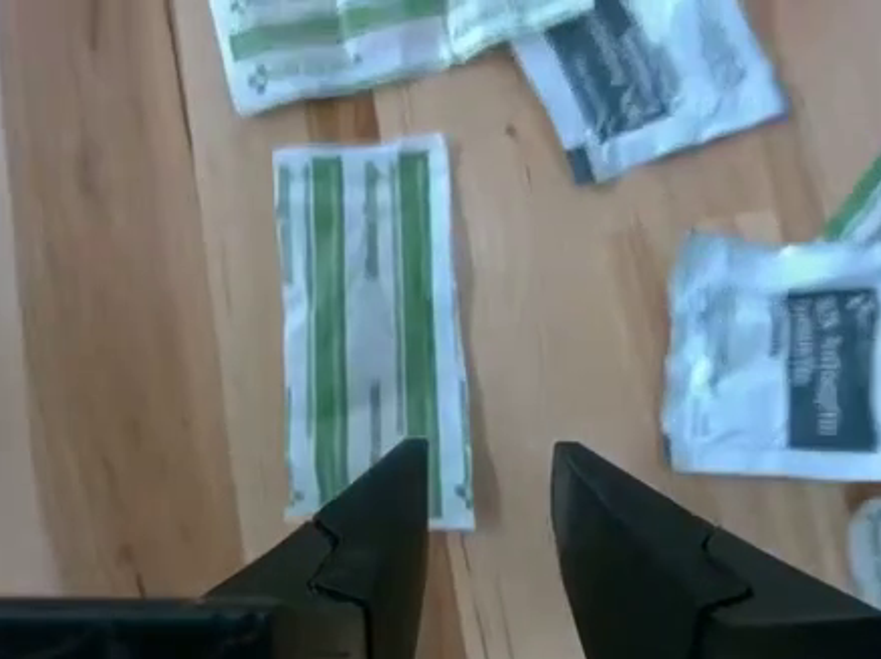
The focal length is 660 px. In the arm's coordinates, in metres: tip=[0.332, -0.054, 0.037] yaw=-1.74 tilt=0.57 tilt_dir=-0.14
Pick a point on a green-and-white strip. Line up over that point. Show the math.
Green-and-white strip: pixel (363, 321)
Going straight down, the gripper lands at: (487, 490)
Error right in the image ≈ -0.028 m
Error up in the image ≈ 0.037 m
Image right, in the arm's axes = (cos(yaw), sin(yaw)) = (cos(-1.74), sin(-1.74)) = (-0.168, -0.986)
Image up, in the arm's axes = (-sin(yaw), cos(yaw)) = (0.986, -0.168)
Move = error right × image right + error up × image up = -0.028 × (-0.168, -0.986) + 0.037 × (0.986, -0.168) = (0.041, 0.021) m
New position = tip + move = (0.332, -0.054) + (0.041, 0.021) = (0.373, -0.033) m
Distance to move = √(0.041² + 0.021²) = 0.046 m
Lined up already (within 0.02 m)? 0.046 ≥ 0.02, so no
